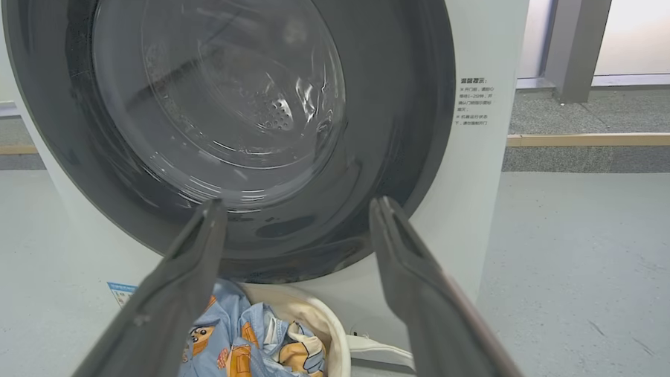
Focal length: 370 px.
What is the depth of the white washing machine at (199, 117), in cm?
41.6
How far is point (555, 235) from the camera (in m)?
0.805
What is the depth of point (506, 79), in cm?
32.7
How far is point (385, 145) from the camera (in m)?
0.347
